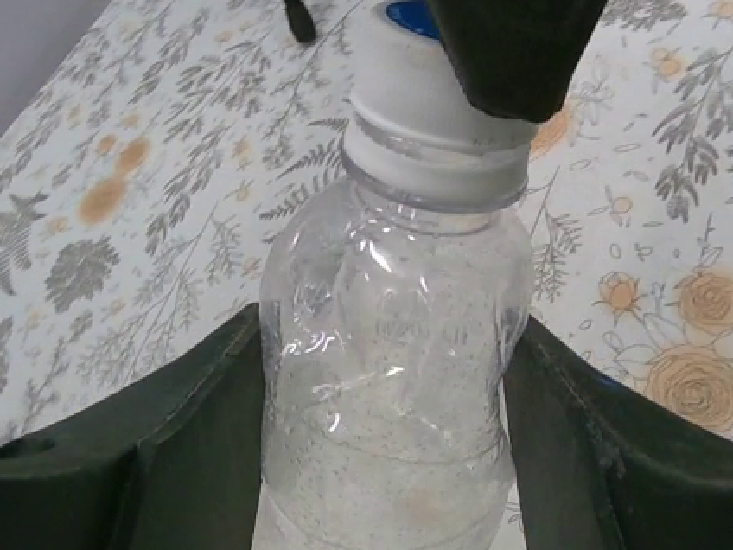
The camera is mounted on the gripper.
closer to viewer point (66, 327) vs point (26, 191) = point (66, 327)
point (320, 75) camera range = 467 millimeters
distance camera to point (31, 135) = 587 millimeters
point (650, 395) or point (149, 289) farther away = point (149, 289)
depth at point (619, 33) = 375 millimeters
